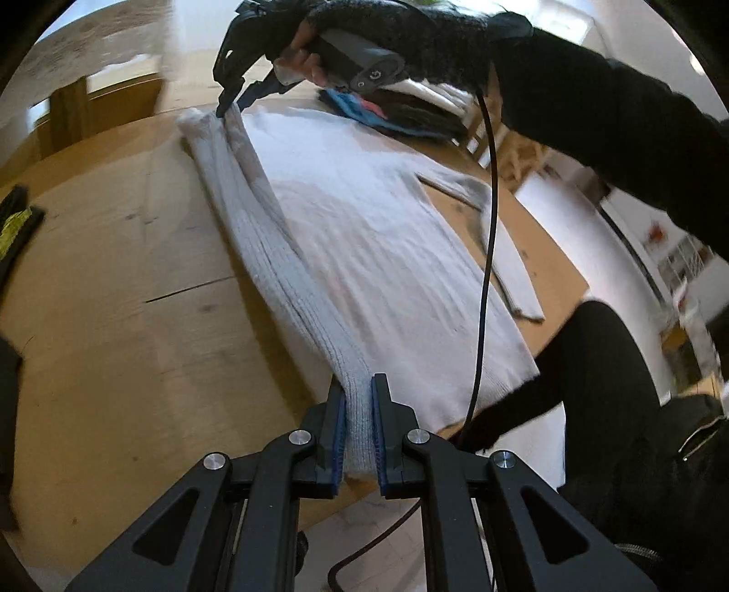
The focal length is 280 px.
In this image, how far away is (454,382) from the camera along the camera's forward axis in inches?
8.72

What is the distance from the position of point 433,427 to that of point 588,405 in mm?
267

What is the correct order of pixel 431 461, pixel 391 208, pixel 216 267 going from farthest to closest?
pixel 391 208
pixel 216 267
pixel 431 461

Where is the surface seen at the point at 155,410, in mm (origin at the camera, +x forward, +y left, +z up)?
(142, 138, -69)

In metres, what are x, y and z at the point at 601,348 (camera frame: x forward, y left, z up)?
(0.287, -0.342, -0.057)

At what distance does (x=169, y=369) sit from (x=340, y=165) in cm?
30.5

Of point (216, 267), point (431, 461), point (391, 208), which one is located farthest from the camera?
point (391, 208)

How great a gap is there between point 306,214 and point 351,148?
185 millimetres

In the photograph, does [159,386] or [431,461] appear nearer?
[431,461]

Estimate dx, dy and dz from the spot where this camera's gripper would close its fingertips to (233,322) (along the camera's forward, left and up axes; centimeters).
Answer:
(6.2, 9.3, 2.4)

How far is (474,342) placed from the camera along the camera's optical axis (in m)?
0.249

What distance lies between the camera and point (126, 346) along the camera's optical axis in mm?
156

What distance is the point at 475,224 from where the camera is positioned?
0.366 m

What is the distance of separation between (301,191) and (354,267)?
0.367 ft

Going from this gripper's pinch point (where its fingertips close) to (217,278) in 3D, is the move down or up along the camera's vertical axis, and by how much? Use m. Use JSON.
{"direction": "up", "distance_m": 0.059}

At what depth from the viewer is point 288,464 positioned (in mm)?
66

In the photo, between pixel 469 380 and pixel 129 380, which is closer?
pixel 129 380

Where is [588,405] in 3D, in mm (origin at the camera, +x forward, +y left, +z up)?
(268, -307, -131)

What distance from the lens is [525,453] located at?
742 millimetres

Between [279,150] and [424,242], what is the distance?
0.225 m

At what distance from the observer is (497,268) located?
32.8 centimetres

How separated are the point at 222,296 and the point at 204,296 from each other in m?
0.015

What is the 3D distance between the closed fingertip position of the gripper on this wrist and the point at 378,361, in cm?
8.0

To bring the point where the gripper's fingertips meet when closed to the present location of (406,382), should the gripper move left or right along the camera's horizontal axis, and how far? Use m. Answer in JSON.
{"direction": "right", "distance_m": 0.035}

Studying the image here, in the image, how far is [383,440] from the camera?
81 millimetres

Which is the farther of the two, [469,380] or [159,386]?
[469,380]

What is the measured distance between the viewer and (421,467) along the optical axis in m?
0.070
